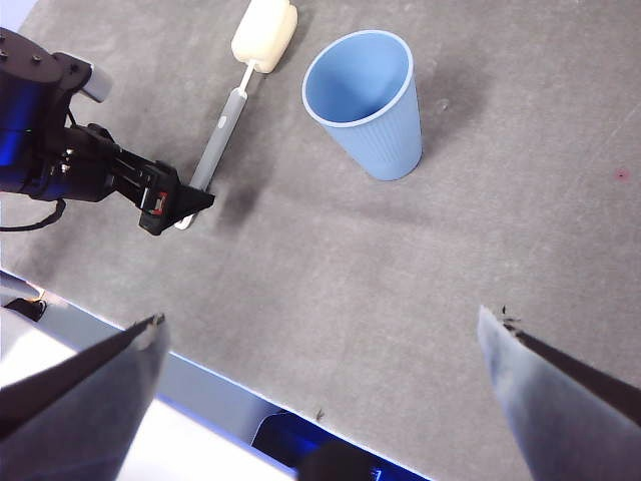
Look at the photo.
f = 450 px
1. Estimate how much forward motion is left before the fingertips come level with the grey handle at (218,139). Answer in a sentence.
The gripper's remaining advance to be level with the grey handle at (218,139) is 37.9 centimeters.
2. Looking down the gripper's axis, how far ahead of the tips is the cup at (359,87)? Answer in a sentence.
The approach-axis offset between the TCP and the cup at (359,87) is 29.0 centimeters.
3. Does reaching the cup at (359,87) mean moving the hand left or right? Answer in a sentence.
To center on the cup at (359,87), the arm must translate right.
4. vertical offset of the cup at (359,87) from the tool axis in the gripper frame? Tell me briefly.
Move 5.3 centimeters up.
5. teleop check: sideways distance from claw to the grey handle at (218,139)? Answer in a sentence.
The left-right offset of the grey handle at (218,139) with respect to the end effector is 11.7 centimeters to the left.
